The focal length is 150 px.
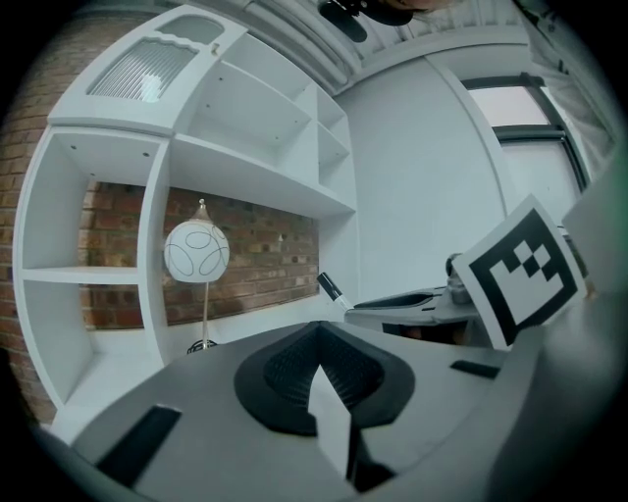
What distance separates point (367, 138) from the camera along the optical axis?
66.7cm

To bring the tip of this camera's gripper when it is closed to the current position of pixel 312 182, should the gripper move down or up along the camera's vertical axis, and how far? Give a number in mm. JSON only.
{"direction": "up", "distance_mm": 268}

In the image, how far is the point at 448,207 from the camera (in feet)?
1.569

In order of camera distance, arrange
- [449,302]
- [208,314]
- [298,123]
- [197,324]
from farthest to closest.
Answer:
[298,123], [208,314], [197,324], [449,302]

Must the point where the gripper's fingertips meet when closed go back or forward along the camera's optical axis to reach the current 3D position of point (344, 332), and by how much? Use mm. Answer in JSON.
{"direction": "back", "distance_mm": 22}

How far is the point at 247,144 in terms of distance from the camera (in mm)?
522

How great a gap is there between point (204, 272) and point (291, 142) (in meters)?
0.594

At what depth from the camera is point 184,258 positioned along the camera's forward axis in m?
0.203

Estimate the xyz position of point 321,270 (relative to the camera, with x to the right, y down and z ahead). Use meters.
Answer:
(0.029, 0.124, 0.813)

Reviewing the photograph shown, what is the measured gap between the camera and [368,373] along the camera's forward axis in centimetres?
5.5

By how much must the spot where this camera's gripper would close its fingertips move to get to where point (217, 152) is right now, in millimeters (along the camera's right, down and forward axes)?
(-215, -254, 136)

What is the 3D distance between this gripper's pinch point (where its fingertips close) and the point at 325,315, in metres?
0.647

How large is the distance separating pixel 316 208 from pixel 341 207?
11.2 cm

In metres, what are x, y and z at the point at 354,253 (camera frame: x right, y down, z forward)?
(0.182, 0.026, 0.684)

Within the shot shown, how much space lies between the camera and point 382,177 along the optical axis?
622mm

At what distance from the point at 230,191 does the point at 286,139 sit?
1.189 ft

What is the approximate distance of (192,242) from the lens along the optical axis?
21.1cm

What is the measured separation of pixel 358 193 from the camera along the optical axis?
689mm

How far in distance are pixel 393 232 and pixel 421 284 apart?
24.4 centimetres

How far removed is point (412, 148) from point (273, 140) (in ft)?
2.304

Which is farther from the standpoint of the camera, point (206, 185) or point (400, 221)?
point (400, 221)

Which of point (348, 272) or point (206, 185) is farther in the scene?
point (348, 272)

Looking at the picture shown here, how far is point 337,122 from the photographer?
2.433 feet

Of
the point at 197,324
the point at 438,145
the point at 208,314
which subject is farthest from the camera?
the point at 438,145

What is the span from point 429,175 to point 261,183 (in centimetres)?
68.2

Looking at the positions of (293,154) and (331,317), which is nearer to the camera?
(293,154)

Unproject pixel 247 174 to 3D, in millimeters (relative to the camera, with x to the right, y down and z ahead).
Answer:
(-179, -194, 346)
